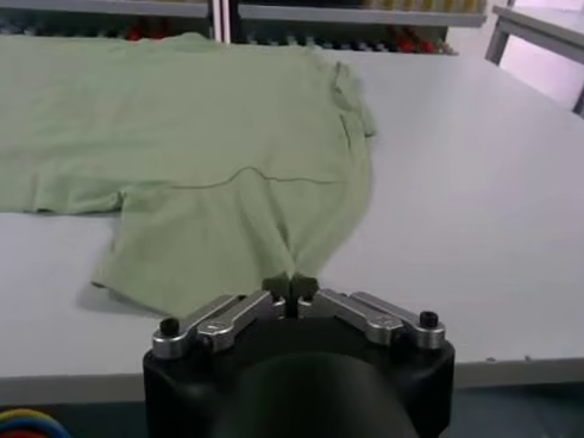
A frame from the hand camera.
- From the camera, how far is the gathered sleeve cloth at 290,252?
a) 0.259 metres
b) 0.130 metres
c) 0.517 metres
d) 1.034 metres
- a) 0.259 metres
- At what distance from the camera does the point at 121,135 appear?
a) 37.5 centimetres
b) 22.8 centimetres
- a) 37.5 centimetres
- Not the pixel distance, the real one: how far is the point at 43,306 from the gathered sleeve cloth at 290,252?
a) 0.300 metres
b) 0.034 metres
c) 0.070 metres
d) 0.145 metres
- d) 0.145 metres
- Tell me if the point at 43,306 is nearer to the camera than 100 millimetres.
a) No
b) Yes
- a) No
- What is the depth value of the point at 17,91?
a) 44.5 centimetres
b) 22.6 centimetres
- a) 44.5 centimetres
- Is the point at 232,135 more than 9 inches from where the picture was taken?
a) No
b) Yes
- b) Yes
